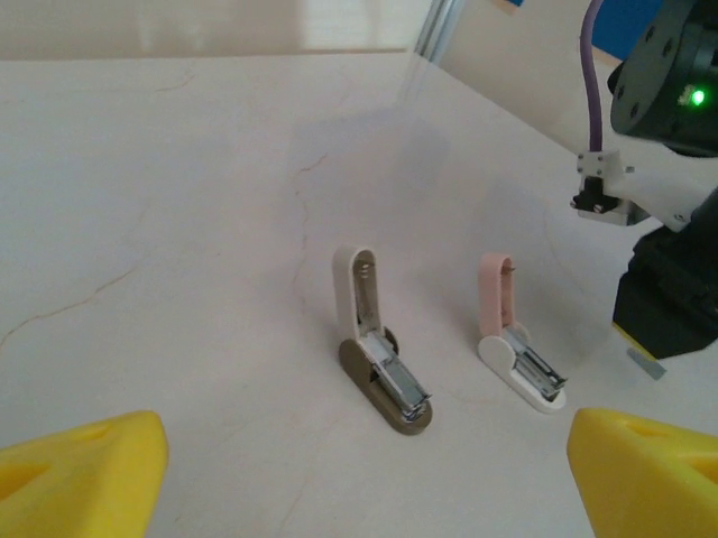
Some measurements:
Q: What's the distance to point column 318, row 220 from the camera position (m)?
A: 0.364 m.
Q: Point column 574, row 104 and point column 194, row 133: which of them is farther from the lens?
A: Point column 574, row 104.
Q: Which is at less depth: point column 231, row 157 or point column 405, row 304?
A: Point column 405, row 304.
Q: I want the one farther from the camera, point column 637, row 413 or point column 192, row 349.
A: Point column 637, row 413.
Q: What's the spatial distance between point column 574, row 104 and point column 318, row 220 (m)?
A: 0.549 m.
